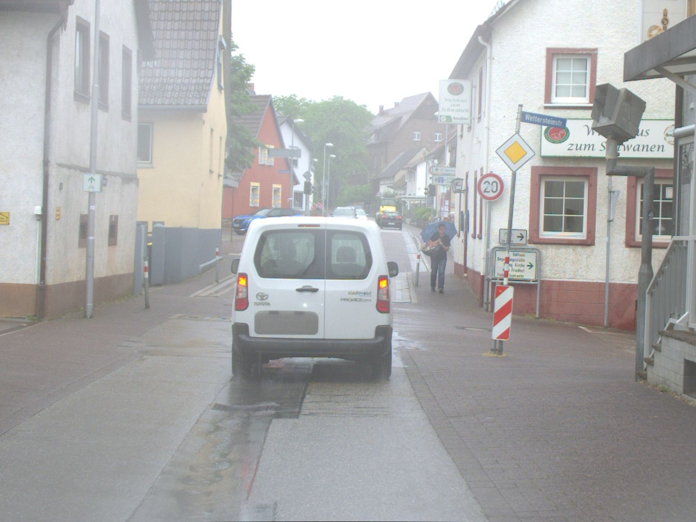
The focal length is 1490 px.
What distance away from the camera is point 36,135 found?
23833 millimetres

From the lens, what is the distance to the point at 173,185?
39740 millimetres

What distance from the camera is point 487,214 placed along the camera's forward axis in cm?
3661

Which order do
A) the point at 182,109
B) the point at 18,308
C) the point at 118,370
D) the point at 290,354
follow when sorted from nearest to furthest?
the point at 290,354 → the point at 118,370 → the point at 18,308 → the point at 182,109

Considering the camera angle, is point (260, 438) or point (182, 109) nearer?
point (260, 438)

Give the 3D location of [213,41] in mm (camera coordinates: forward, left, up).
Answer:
(41061, 3707, 6018)

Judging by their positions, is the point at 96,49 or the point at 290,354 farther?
the point at 96,49

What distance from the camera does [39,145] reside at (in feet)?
78.2

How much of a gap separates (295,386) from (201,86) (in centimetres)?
2503

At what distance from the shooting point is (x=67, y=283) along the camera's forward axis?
23937 mm

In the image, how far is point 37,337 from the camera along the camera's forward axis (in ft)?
66.7

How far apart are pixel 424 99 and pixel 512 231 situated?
10.7 m

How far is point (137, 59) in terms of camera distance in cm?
2892

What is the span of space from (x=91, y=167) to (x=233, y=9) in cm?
1723

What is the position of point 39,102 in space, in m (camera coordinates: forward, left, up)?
(23.81, 4.95, 2.53)

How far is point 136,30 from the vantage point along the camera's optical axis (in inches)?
1139

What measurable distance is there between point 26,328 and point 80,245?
112 inches

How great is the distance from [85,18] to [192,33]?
16.8 meters

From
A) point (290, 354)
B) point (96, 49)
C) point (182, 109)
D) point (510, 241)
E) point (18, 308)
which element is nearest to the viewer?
point (290, 354)

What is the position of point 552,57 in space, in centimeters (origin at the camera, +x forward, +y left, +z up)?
(3137, -429, 424)

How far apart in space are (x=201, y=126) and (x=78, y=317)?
15.8 m

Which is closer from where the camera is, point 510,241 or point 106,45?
point 106,45

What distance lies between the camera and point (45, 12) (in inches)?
937
